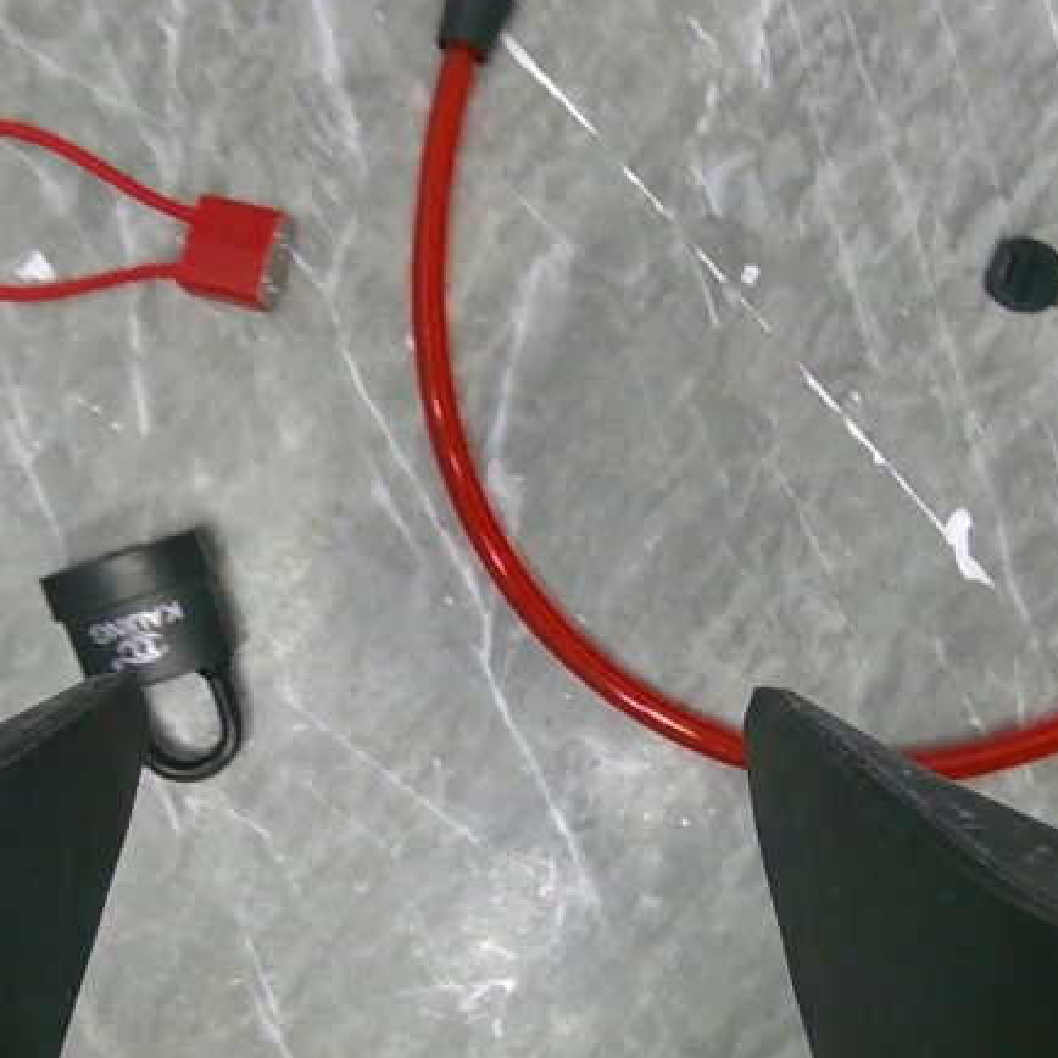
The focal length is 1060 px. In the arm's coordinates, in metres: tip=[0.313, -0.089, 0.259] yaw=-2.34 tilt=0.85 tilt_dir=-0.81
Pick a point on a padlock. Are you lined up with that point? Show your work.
Padlock: at (149, 632)
Where the gripper would land if lowered vertically: (440, 600)
Error right in the picture ≈ -0.100 m
Error up in the picture ≈ -0.010 m
Picture right, in the arm's axes = (cos(yaw), sin(yaw)) = (cos(-2.34), sin(-2.34)) = (-0.696, -0.718)
Picture up, in the arm's axes = (-sin(yaw), cos(yaw)) = (0.718, -0.696)
Move = error right * picture right + error up * picture up = -0.100 * (-0.696, -0.718) + (-0.010) * (0.718, -0.696) = (0.062, 0.079) m
Goal = tip + move = (0.313, -0.089) + (0.062, 0.079) = (0.375, -0.010) m
Length of the move = sqrt(0.062^2 + 0.079^2) = 0.100 m
Lined up (within 0.02 m)? 0.100 >= 0.02, so no
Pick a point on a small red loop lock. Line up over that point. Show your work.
Small red loop lock: at (230, 244)
Where the gripper would land if lowered vertically: (440, 600)
Error right in the picture ≈ -0.073 m
Error up in the picture ≈ 0.123 m
Picture right, in the arm's axes = (cos(yaw), sin(yaw)) = (cos(-2.34), sin(-2.34)) = (-0.696, -0.718)
Picture up, in the arm's axes = (-sin(yaw), cos(yaw)) = (0.718, -0.696)
Move = error right * picture right + error up * picture up = -0.073 * (-0.696, -0.718) + 0.123 * (0.718, -0.696) = (0.139, -0.033) m
Goal = tip + move = (0.313, -0.089) + (0.139, -0.033) = (0.452, -0.122) m
Length of the move = sqrt(0.139^2 + (-0.033)^2) = 0.143 m
Lined up before moving (within 0.02 m)? 0.143 >= 0.02, so no
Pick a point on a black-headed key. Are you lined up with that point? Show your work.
Black-headed key: at (1025, 276)
Where the gripper would land if lowered vertically: (440, 600)
Error right in the picture ≈ 0.217 m
Error up in the picture ≈ 0.124 m
Picture right, in the arm's axes = (cos(yaw), sin(yaw)) = (cos(-2.34), sin(-2.34)) = (-0.696, -0.718)
Picture up, in the arm's axes = (-sin(yaw), cos(yaw)) = (0.718, -0.696)
Move = error right * picture right + error up * picture up = 0.217 * (-0.696, -0.718) + 0.124 * (0.718, -0.696) = (-0.062, -0.242) m
Goal = tip + move = (0.313, -0.089) + (-0.062, -0.242) = (0.251, -0.331) m
Length of the move = sqrt((-0.062)^2 + (-0.242)^2) = 0.250 m
Lined up (within 0.02 m)? 0.250 >= 0.02, so no
